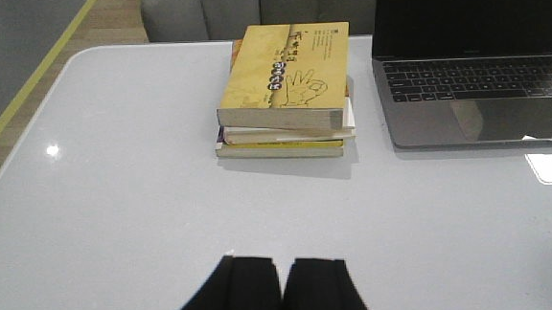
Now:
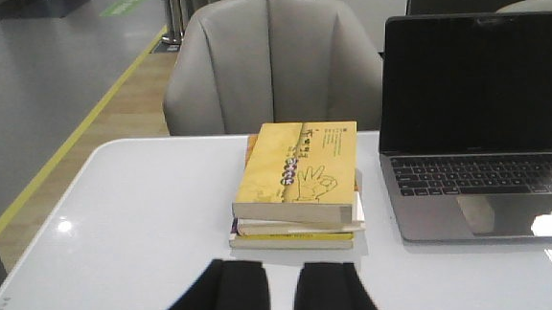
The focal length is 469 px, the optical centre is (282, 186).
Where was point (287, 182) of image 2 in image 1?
[275, 87]
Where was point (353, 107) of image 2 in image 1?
[344, 12]
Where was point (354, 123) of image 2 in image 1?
[345, 24]
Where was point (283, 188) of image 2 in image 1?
[270, 93]
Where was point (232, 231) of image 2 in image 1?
[218, 139]
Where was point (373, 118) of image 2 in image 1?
[366, 22]
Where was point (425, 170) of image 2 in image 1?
[420, 75]
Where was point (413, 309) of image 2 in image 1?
[402, 213]
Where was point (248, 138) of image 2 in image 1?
[233, 43]
